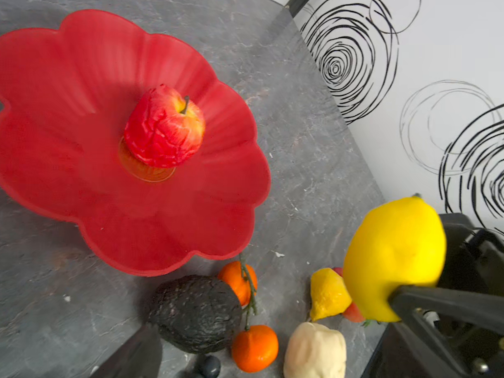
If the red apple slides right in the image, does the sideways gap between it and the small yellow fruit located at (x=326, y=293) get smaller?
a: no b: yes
b

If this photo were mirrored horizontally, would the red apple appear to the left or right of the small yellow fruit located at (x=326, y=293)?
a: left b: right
b

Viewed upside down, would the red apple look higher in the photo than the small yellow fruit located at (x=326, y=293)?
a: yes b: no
b

